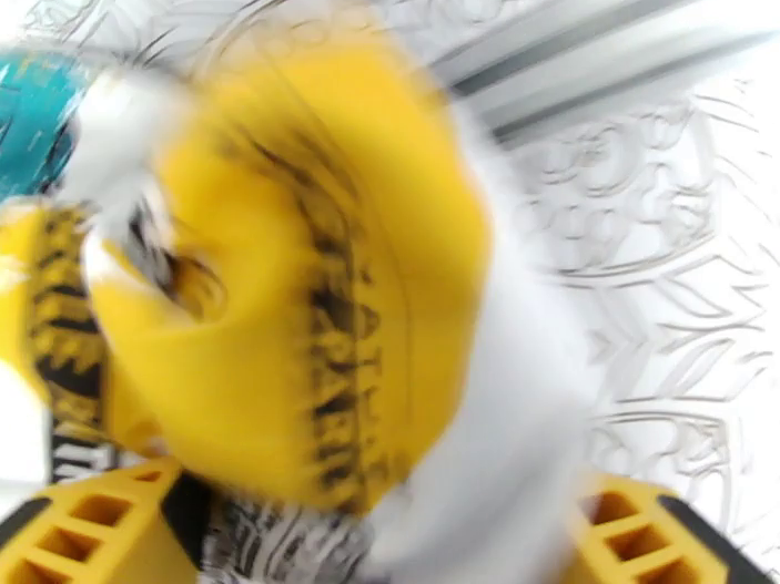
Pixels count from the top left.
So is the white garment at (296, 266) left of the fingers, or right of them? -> Hmm, left.
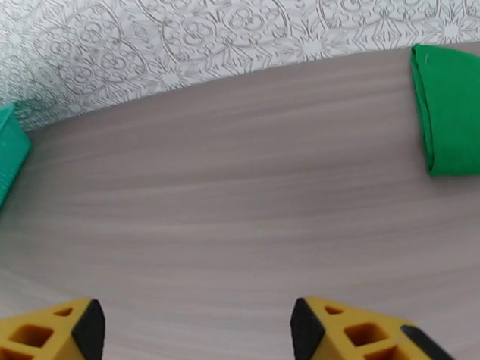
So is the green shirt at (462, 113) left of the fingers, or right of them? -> Hmm, right.
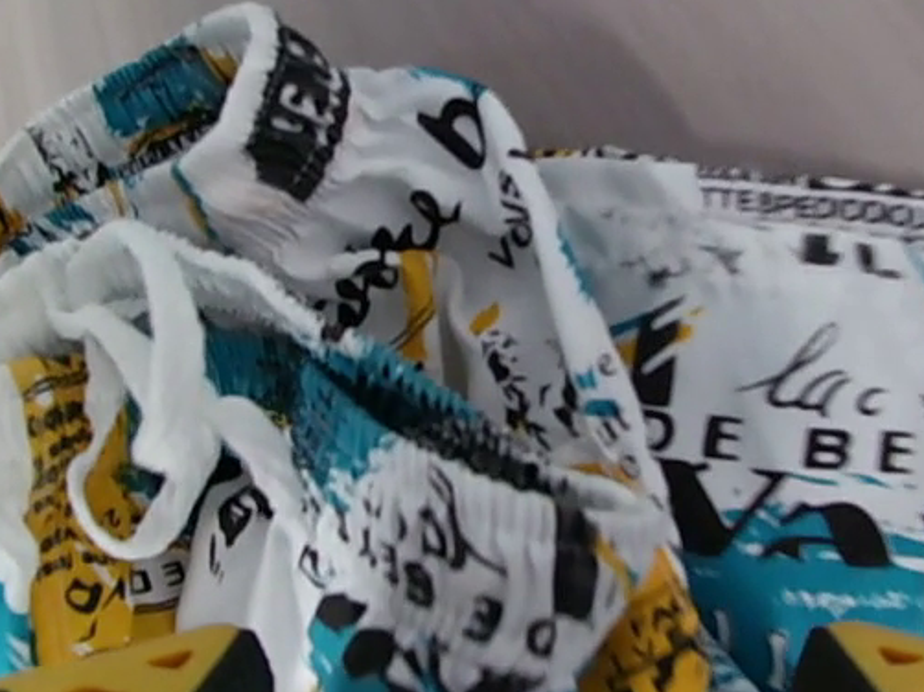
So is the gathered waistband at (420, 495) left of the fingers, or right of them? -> Hmm, left.
